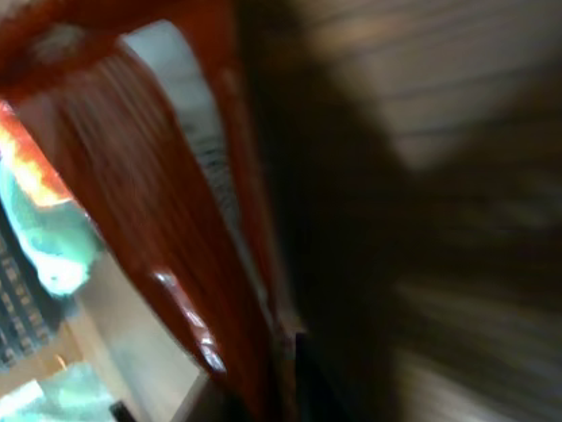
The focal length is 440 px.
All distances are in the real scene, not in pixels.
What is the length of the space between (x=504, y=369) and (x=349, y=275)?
3.2 centimetres

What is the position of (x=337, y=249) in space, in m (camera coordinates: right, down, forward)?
(0.011, 0.008, 0.092)

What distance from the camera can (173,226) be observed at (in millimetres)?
73

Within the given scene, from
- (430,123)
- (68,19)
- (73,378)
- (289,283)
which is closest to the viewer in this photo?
(430,123)

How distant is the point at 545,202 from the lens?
0.182 ft

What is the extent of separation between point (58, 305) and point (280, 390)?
57.0 centimetres

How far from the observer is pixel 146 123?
74mm

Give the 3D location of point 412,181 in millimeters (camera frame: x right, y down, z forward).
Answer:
(20, -5, 70)

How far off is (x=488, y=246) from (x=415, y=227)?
1.2 cm

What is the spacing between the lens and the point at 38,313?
0.539 m

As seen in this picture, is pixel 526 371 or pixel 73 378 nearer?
pixel 526 371

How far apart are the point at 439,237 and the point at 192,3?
63mm

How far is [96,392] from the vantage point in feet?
3.319

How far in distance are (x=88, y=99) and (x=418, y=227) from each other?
0.195ft

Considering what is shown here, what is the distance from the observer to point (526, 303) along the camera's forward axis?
63 mm

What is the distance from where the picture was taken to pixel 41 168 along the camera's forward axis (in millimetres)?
188

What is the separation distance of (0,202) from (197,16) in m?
0.527

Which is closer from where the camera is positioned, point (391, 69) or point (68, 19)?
point (391, 69)

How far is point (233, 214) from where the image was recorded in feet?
0.258

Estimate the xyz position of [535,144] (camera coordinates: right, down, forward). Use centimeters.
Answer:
(3.0, -0.8, 5.4)

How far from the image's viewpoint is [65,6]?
0.283ft

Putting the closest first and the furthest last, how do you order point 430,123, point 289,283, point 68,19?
1. point 430,123
2. point 68,19
3. point 289,283

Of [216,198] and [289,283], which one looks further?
[289,283]
